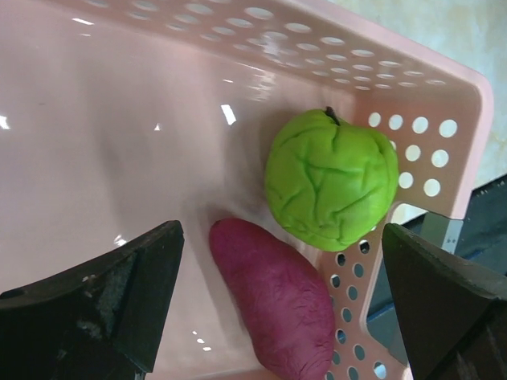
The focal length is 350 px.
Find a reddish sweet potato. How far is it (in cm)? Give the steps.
Location: (279, 300)
Opposite edges: (239, 314), (321, 277)
Apparent size = sqrt((321 - 239)^2 + (314 - 277)^2) = 90 px
True size: about 4.8 cm
Depth = focal length * true size / apparent size = 350 * 4.8 / 90 = 18.7 cm
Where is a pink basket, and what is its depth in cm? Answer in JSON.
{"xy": [94, 140], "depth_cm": 15.5}
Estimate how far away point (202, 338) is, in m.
0.207
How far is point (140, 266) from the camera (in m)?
0.106
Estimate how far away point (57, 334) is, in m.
0.068
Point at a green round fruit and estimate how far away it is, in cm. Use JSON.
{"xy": [331, 180], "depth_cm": 15.4}
